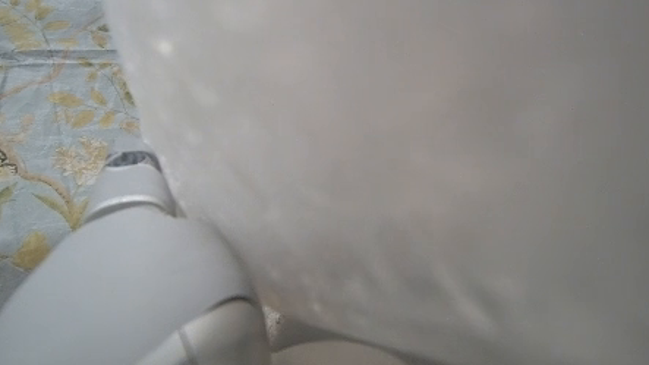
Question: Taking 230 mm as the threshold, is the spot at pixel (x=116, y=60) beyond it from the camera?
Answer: Yes.

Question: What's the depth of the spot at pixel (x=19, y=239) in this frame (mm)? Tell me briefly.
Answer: The spot at pixel (x=19, y=239) sits about 401 mm away.

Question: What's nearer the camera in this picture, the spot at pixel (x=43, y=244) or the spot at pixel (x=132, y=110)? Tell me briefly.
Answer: It's the spot at pixel (x=43, y=244).

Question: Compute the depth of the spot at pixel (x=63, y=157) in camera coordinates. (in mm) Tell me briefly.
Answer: Estimated at 457 mm.

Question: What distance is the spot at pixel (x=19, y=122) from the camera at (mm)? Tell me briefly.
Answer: That's 451 mm.

